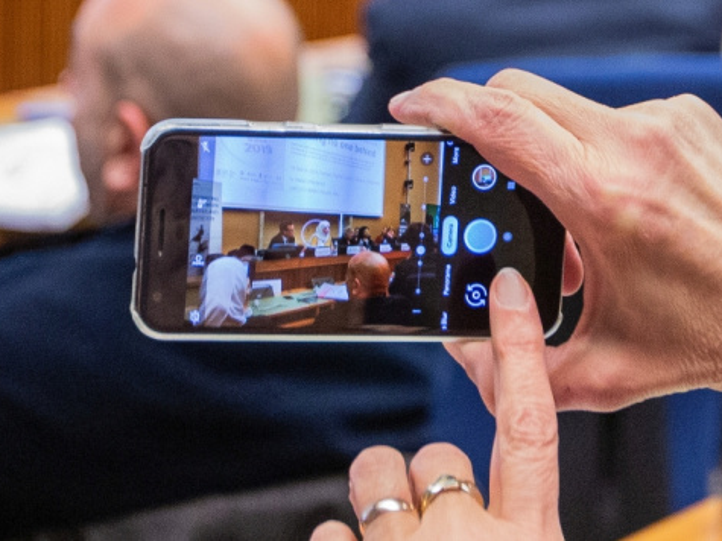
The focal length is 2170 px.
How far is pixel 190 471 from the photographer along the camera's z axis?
1.58 metres

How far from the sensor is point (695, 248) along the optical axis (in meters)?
0.78

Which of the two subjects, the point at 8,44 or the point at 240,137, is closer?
the point at 240,137

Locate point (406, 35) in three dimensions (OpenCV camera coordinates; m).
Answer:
(0.06, -0.30, 2.77)

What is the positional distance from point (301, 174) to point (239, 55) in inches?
35.0

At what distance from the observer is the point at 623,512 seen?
6.62 ft

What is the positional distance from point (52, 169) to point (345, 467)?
1.80m

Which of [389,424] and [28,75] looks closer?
[389,424]

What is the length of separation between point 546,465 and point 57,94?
360 centimetres

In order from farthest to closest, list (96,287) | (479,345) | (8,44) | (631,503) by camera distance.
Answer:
(8,44), (631,503), (96,287), (479,345)

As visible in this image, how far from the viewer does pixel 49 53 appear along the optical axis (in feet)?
19.5

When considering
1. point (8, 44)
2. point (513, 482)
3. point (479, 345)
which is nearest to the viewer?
point (513, 482)

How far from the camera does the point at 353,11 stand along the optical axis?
6.80 meters

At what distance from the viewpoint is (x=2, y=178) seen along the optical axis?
328 centimetres

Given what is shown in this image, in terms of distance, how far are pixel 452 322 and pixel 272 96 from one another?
2.98 feet

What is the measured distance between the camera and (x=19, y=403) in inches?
61.5

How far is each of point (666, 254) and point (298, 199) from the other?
0.15 metres

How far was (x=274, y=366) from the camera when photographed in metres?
1.54

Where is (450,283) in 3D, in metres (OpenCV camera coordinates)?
(0.04, 0.01, 0.87)

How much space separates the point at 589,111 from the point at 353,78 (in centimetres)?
344

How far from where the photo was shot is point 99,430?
156cm

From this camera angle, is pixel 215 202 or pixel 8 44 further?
pixel 8 44

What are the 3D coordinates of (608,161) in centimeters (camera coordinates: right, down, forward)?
(9, -4, 76)
